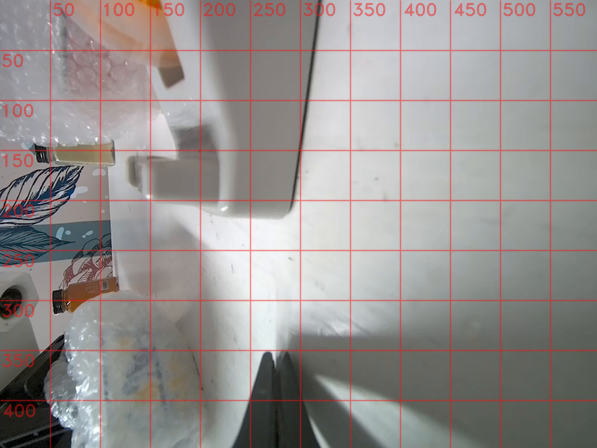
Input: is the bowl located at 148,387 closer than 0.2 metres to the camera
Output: Yes.
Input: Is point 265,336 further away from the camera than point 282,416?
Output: Yes.
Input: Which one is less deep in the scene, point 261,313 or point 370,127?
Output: Point 370,127.
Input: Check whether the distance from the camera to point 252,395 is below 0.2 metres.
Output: Yes.
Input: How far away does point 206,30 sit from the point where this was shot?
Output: Approximately 0.057 metres.
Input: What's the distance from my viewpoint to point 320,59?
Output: Approximately 0.072 metres.
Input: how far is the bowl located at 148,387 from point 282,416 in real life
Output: Approximately 0.103 metres.
